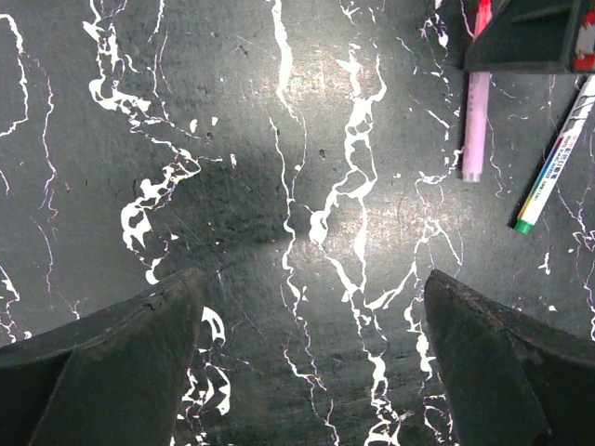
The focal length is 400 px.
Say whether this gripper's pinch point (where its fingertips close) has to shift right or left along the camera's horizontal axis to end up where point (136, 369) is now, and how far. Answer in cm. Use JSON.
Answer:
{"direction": "left", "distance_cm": 4.4}

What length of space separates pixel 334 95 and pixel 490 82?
0.314 feet

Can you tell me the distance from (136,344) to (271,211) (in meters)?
0.150

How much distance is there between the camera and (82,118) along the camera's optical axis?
0.221m

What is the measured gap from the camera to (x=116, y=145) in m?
0.225

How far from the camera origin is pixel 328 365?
26.6cm

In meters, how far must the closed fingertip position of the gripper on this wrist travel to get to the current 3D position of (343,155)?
0.108

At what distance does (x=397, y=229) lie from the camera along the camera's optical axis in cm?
25.0

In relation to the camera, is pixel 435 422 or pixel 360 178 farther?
pixel 435 422

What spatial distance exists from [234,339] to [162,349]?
5.89 inches

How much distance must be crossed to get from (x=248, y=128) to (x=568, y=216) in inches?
8.55

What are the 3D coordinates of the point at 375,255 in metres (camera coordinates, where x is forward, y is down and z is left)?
(0.252, 0.021, -0.049)

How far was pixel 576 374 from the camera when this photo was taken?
5.9 cm

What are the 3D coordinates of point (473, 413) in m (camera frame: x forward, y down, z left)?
(0.099, 0.048, -0.045)

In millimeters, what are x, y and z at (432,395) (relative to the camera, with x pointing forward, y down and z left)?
(278, 123, -96)

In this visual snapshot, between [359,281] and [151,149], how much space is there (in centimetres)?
14.6

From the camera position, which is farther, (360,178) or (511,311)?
(360,178)

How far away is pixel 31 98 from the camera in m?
0.217

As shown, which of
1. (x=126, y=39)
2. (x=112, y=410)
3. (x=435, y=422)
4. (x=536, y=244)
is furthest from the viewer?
(x=435, y=422)

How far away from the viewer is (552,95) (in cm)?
24.0

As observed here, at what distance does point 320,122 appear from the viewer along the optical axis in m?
0.232

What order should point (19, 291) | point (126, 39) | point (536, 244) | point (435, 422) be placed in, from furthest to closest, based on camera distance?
point (435, 422), point (536, 244), point (19, 291), point (126, 39)

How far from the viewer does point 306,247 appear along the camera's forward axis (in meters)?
0.247

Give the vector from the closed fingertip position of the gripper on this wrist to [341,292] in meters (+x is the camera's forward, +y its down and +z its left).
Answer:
(0.106, 0.025, -0.023)

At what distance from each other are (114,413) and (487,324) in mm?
85

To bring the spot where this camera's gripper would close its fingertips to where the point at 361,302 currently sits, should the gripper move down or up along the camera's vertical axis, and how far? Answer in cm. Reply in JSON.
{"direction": "down", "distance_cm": 3.2}
